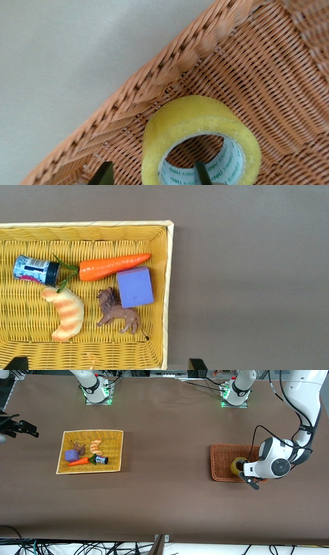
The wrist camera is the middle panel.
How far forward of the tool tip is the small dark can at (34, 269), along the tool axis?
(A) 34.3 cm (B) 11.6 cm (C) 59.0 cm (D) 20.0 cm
A
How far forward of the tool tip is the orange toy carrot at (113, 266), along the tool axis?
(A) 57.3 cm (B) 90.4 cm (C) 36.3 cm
C
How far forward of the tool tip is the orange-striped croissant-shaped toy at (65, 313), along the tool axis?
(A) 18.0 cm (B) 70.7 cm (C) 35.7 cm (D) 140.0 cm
C
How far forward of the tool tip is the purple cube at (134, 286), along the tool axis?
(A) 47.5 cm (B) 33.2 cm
B
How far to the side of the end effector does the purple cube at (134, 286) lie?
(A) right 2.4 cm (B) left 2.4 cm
A
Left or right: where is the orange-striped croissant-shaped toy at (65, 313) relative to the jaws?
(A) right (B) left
B
